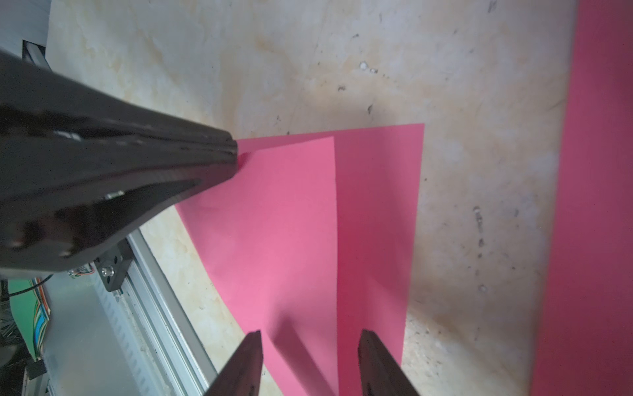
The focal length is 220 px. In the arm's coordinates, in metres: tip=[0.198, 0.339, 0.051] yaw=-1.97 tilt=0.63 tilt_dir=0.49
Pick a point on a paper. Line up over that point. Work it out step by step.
Paper: pixel (379, 154)
Spot straight below the gripper: (345, 298)
Offset right in the picture ~ 0.017 m
Offset up in the picture ~ 0.076 m
Picture right, in the arm's axes = (cos(yaw), sin(yaw)) = (cos(-1.97), sin(-1.97)) = (-0.389, -0.921)
Picture up, in the arm's axes = (-sin(yaw), cos(yaw)) = (0.921, -0.389)
Move = offset right * picture right + offset up * picture up = 0.017 * (-0.389, -0.921) + 0.076 * (0.921, -0.389) = (0.063, -0.045) m
New position = tip + move = (0.198, 0.339) + (0.063, -0.045) = (0.261, 0.294) m
Distance to move = sqrt(0.063**2 + (-0.045)**2) = 0.077 m
Already lined up (within 0.02 m)? 0.077 >= 0.02, so no
